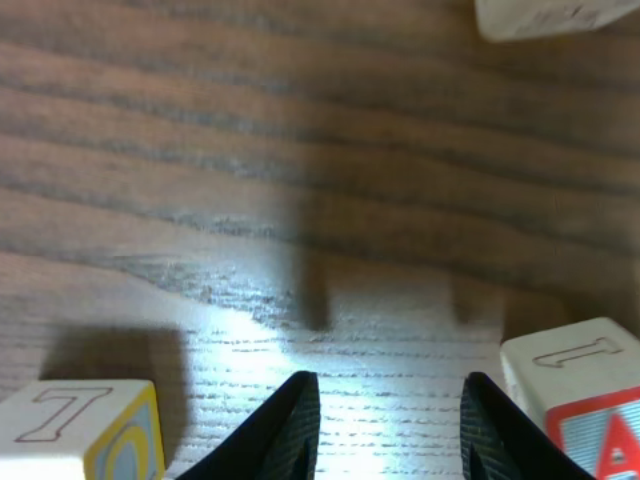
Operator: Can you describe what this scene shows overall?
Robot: The photo looks down on a dark brown wooden surface with light reflecting off it. Pale blocks with coloured sides sit near the edges of the view, partly cut off. Two black gripper fingers reach in from the bottom.
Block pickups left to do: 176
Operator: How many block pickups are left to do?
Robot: There are 176 block pickups left to do.
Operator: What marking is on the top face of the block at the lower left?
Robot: An outlined letter I
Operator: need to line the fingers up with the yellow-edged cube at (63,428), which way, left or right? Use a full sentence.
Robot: Relative to the end effector, the yellow-edged cube at (63,428) falls on the left.
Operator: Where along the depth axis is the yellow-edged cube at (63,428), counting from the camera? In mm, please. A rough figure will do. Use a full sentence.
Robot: The estimated depth of the yellow-edged cube at (63,428) from the camera is 90 millimetres.
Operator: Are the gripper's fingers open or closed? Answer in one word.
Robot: Open
